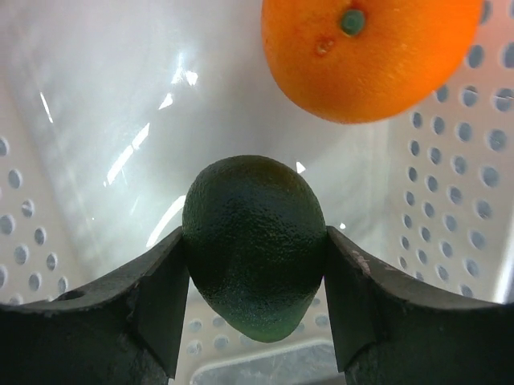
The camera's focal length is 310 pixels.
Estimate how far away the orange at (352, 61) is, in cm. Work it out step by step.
True size ≈ 6.6 cm
Edges: (267, 61), (461, 61)
Size in pixels = 461 - 267 = 194 px
Depth = focal length · true size / size in pixels = 310 · 6.6 / 194 = 10.5 cm
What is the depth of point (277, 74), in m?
0.12
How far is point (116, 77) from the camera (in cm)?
14.7
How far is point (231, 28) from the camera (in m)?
0.15
